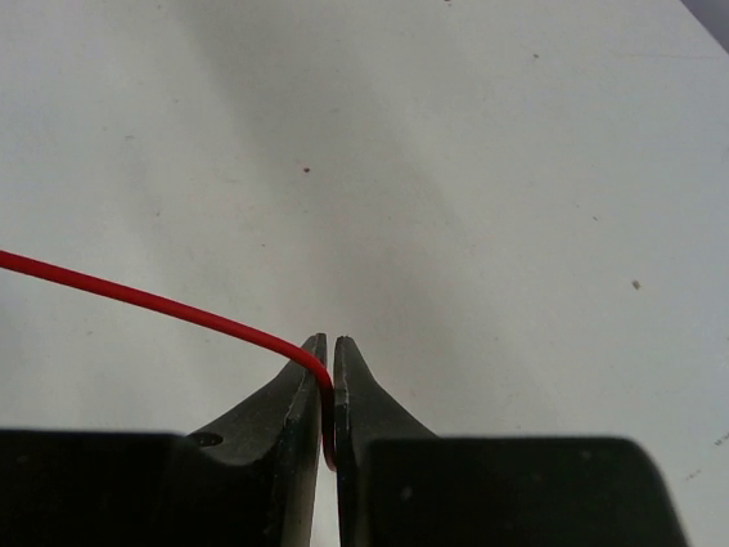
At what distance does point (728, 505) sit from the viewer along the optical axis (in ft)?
1.011

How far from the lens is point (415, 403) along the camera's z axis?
1.017 feet

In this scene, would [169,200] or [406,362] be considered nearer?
[406,362]

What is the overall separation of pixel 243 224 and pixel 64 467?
0.320m

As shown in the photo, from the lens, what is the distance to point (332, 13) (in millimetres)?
422

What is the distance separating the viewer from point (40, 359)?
0.964ft

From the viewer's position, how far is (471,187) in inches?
14.69

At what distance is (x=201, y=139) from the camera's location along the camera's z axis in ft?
1.191

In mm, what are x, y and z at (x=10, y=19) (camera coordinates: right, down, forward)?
(-272, -194, 384)

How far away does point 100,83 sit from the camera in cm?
37.1

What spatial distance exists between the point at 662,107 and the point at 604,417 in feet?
0.874

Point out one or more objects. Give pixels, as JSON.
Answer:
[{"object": "red cord", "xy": [133, 296]}]

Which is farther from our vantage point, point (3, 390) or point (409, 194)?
point (409, 194)

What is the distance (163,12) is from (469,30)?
25.1 centimetres

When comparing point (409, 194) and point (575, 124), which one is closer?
point (409, 194)

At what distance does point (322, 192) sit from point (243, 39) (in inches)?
5.94

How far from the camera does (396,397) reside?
12.21 inches

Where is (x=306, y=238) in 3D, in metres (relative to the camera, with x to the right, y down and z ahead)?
(-0.039, -0.023, 0.343)
